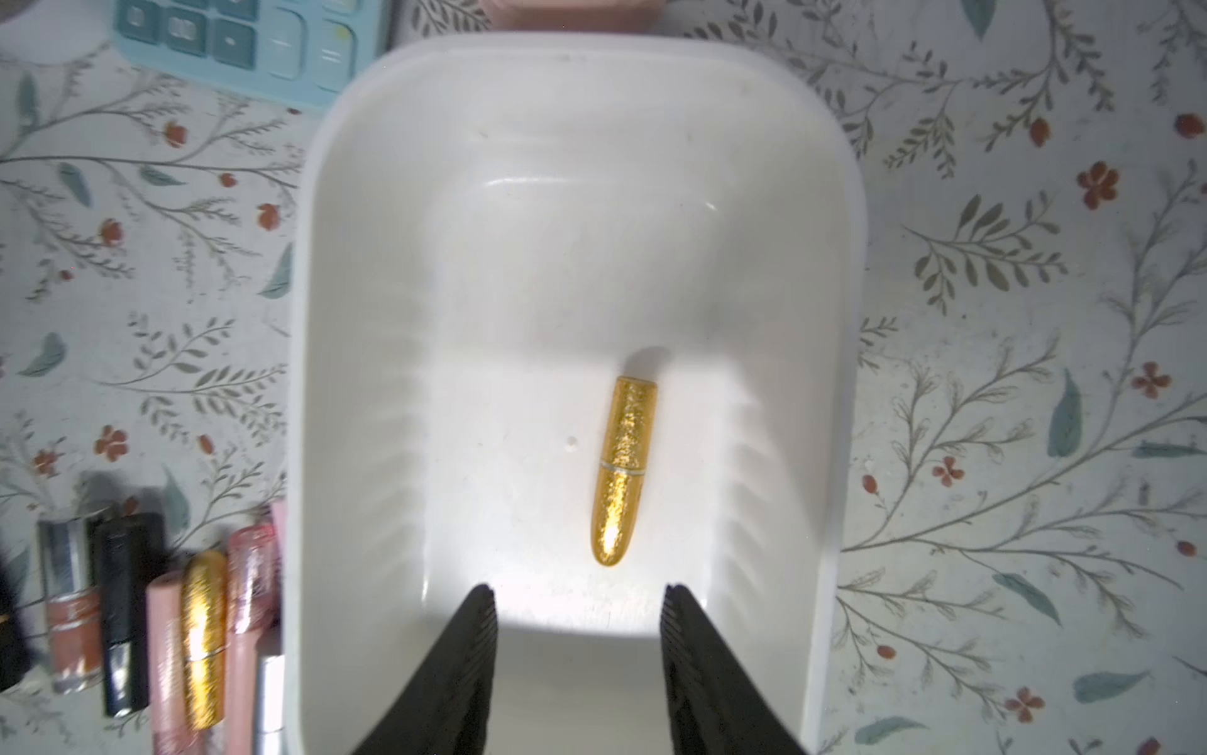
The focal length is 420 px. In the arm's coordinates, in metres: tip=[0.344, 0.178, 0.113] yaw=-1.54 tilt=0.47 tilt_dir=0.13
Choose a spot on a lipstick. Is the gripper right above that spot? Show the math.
Lipstick: at (621, 470)
Where the gripper would land: (597, 499)
Error right in the image ≈ 0.010 m
Error up in the image ≈ 0.012 m
Image right, in the arm's axes = (cos(yaw), sin(yaw)) = (cos(-1.54), sin(-1.54)) = (0.031, -1.000)
Image up, in the arm's axes = (-sin(yaw), cos(yaw)) = (1.000, 0.031)
Move = error right × image right + error up × image up = 0.010 × (0.031, -1.000) + 0.012 × (1.000, 0.031) = (0.012, -0.010) m
Goal = tip + move = (0.344, 0.178) + (0.012, -0.010) = (0.356, 0.168) m
Length of the move = √(0.012² + (-0.010)²) = 0.016 m
Lined up (within 0.02 m)? 0.016 < 0.02, so yes
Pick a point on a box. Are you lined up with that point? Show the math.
Box: at (366, 294)
Where the gripper would land: (597, 499)
Error right in the image ≈ -0.082 m
Error up in the image ≈ 0.075 m
Image right, in the arm's axes = (cos(yaw), sin(yaw)) = (cos(-1.54), sin(-1.54)) = (0.031, -1.000)
Image up, in the arm's axes = (-sin(yaw), cos(yaw)) = (1.000, 0.031)
Move = error right × image right + error up × image up = -0.082 × (0.031, -1.000) + 0.075 × (1.000, 0.031) = (0.072, 0.084) m
Goal = tip + move = (0.344, 0.178) + (0.072, 0.084) = (0.416, 0.262) m
Length of the move = √(0.072² + 0.084²) = 0.111 m
Lined up (within 0.02 m)? 0.111 ≥ 0.02, so no
